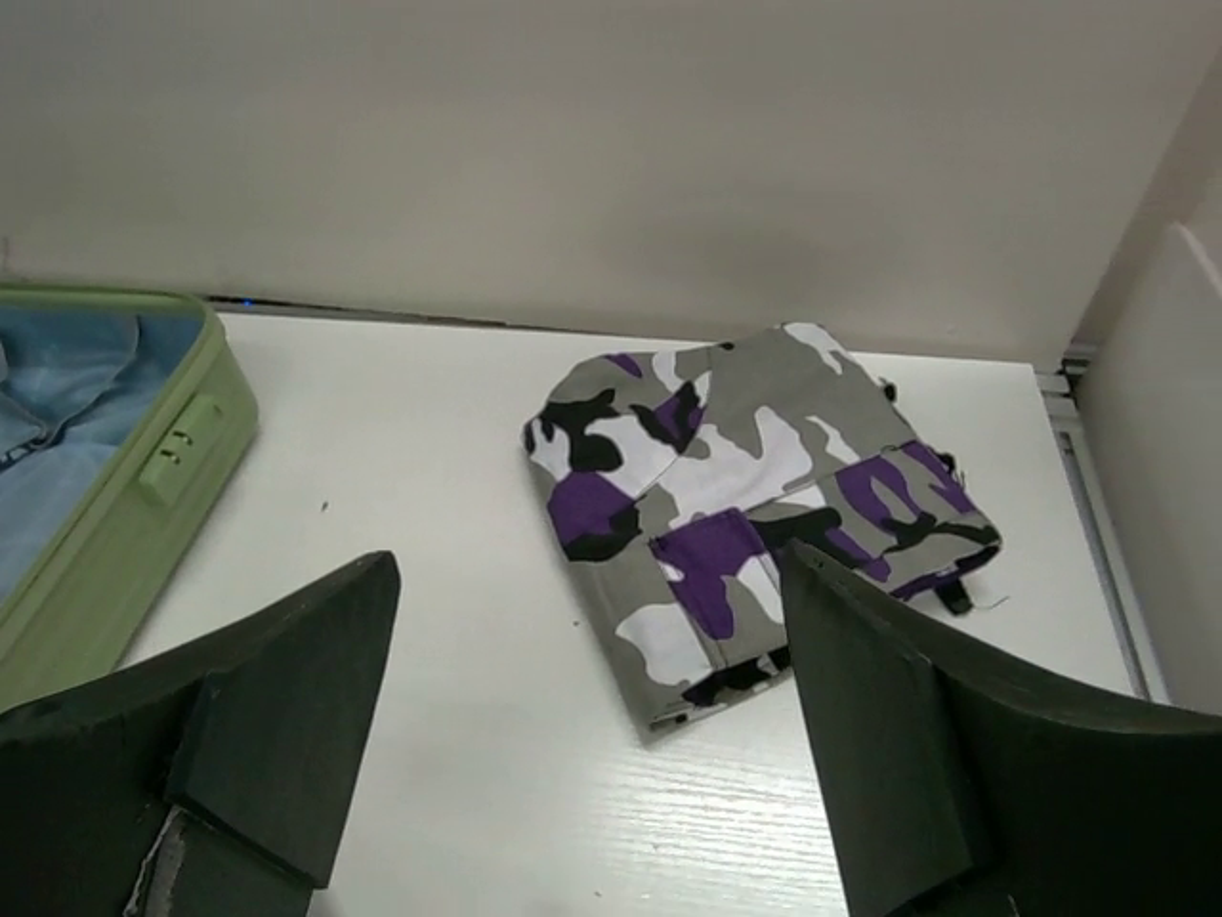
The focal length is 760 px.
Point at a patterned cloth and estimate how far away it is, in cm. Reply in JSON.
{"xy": [680, 463], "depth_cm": 54.2}
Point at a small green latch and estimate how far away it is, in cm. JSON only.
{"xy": [180, 453], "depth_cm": 50.4}
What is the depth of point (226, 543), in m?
0.564
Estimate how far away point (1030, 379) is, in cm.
64.2
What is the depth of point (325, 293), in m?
0.737
